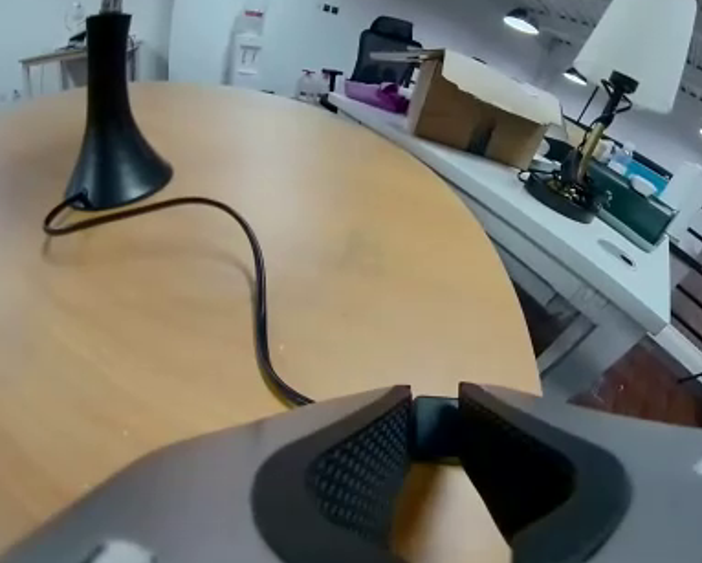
### How far from the camera would you say the dark inline switch at (435, 428) is in m? Tell me briefly.
Its depth is about 0.103 meters.

### Please report how much more distance separates the camera from the surface at (341, 35) than from the surface at (506, 301). Report lengths in m. Tell me briefly.
by 2.738 meters

### I'd like the distance from the camera to the surface at (583, 156). Report lengths in m. Tell me briefly.
Around 0.289 meters.

### does the camera sit more than 0.7 meters from the surface at (449, 101)
Write 1 for yes and 0 for no.
0

### How far off is the dark inline switch at (435, 428) from the surface at (446, 349) in m? Tell me briefly.
I get 0.055 meters.

### How much farther from the camera is the surface at (558, 30) than the surface at (446, 349) in m? Tell me briefly.
by 2.605 meters

